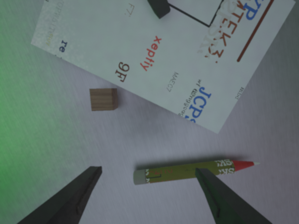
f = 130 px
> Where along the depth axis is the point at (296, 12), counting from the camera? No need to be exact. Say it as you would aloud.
one hundred twenty-six millimetres
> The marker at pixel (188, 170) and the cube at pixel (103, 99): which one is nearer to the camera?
the cube
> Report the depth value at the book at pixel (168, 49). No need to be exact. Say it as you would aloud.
one hundred sixteen millimetres
